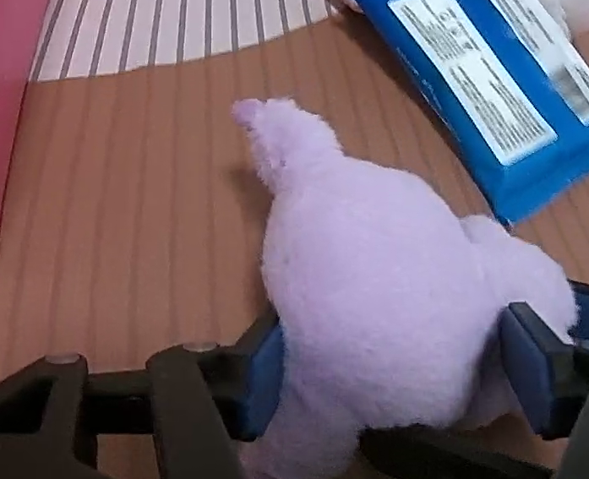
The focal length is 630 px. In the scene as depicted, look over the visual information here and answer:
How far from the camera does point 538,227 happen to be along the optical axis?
234 millimetres

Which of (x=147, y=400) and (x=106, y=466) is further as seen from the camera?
(x=106, y=466)

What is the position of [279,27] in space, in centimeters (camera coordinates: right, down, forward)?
(-0.9, -9.9, 28.6)

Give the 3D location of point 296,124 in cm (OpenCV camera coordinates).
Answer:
(0.0, -3.1, 17.1)

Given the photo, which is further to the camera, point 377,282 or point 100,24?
point 100,24

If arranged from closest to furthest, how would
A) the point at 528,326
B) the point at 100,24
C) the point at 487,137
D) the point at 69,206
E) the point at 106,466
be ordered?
the point at 528,326, the point at 106,466, the point at 69,206, the point at 487,137, the point at 100,24

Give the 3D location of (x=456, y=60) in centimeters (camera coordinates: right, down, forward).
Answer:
(6.6, -7.4, 24.6)

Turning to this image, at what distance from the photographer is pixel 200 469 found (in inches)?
2.86

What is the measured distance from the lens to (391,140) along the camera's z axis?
0.817 ft

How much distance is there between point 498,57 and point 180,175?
139mm

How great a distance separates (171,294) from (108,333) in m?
0.02

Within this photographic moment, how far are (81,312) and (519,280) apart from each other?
0.402 feet

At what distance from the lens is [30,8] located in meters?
0.22

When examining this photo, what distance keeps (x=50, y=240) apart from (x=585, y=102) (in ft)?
0.70

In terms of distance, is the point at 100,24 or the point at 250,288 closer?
the point at 250,288

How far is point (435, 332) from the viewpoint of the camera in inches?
5.19

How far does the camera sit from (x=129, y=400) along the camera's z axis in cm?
9.6

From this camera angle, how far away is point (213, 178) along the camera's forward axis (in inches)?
8.64

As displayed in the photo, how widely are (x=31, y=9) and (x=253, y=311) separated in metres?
0.15

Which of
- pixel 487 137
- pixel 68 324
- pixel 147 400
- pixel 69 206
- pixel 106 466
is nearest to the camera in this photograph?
pixel 147 400

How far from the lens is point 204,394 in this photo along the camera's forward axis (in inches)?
3.69

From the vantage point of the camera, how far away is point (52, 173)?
0.683 ft

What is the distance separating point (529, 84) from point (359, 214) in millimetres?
142
